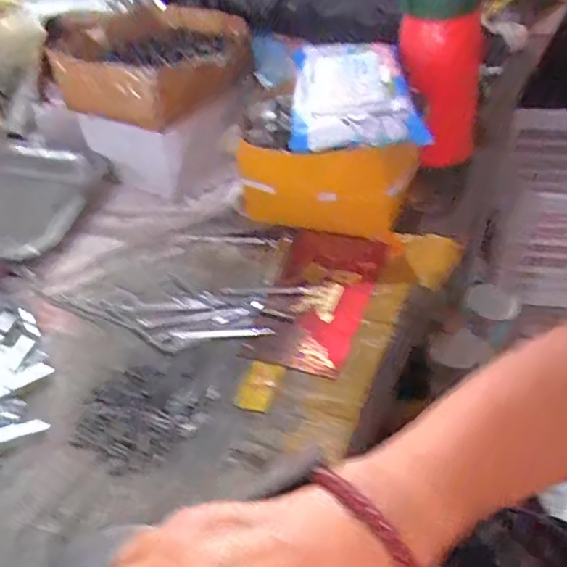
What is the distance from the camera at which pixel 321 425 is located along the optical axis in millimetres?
396

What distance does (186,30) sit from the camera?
647 millimetres

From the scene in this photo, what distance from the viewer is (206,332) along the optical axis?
47.4 cm

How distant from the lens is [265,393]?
42.2 cm

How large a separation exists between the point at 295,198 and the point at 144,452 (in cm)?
27.9

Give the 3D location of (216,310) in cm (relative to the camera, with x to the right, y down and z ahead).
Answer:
(-5.9, 2.4, 48.9)

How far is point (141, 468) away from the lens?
0.386 meters

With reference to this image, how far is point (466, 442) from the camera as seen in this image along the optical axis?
29.9cm

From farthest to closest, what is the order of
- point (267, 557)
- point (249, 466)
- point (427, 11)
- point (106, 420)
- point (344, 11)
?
1. point (344, 11)
2. point (427, 11)
3. point (106, 420)
4. point (249, 466)
5. point (267, 557)

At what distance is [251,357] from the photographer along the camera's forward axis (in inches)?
17.75

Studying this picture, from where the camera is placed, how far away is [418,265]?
51.6 cm

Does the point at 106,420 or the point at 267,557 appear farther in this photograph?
the point at 106,420

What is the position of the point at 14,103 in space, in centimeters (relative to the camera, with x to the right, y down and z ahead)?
(-35.8, -24.0, 74.7)

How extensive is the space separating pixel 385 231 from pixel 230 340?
0.191 meters

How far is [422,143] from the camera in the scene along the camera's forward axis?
0.478 metres

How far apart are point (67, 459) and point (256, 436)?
5.29 inches

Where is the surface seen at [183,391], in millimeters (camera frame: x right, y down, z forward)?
(-77, 83, 430)

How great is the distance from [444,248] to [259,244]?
17.8 centimetres

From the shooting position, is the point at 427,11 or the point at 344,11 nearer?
the point at 427,11

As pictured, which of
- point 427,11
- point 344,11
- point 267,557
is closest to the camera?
point 267,557

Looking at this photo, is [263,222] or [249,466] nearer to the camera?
[249,466]

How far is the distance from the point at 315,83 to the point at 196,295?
22.4 cm

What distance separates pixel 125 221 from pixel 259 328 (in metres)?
0.232
